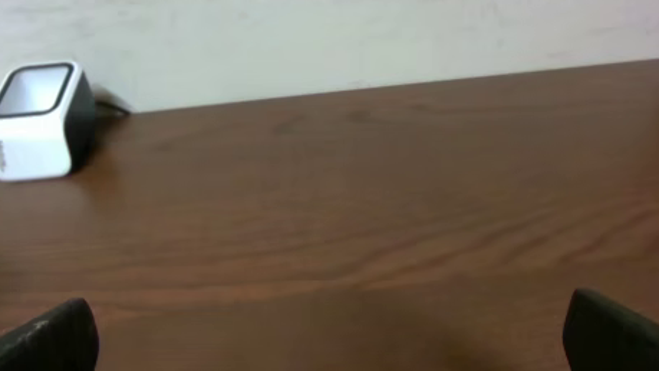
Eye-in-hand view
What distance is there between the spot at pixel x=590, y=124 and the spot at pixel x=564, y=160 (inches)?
3.5 inches
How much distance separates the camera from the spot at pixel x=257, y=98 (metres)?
0.602 metres
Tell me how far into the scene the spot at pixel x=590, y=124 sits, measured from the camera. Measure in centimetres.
49.4 centimetres
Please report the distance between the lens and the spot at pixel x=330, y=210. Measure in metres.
0.399 metres
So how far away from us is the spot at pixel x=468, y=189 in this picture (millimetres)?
412 millimetres
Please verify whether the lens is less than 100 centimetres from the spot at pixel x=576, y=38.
yes
